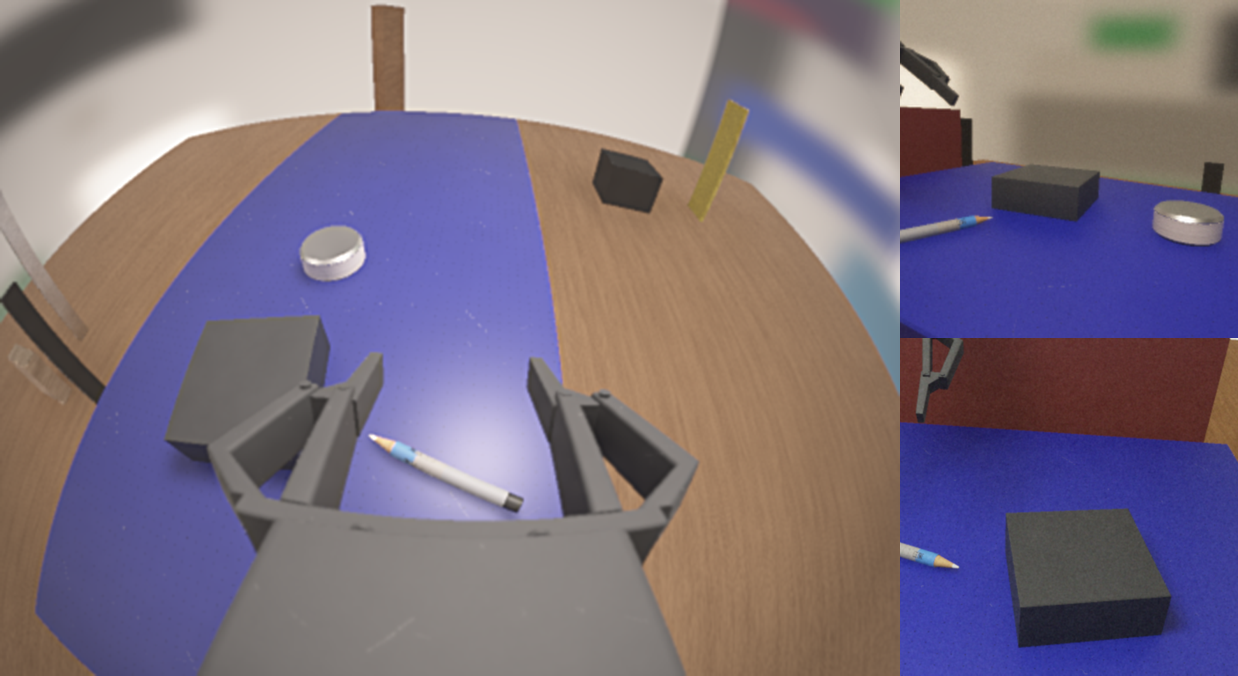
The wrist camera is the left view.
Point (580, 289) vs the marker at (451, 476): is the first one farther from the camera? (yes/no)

Yes

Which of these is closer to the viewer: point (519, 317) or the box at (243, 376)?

The box at (243, 376)

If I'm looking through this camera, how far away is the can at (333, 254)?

Roughly 0.415 m

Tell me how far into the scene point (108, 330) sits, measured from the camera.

Roughly 1.484 m

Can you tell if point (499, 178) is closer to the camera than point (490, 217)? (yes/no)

No

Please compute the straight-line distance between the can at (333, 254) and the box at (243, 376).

Roughly 0.197 m

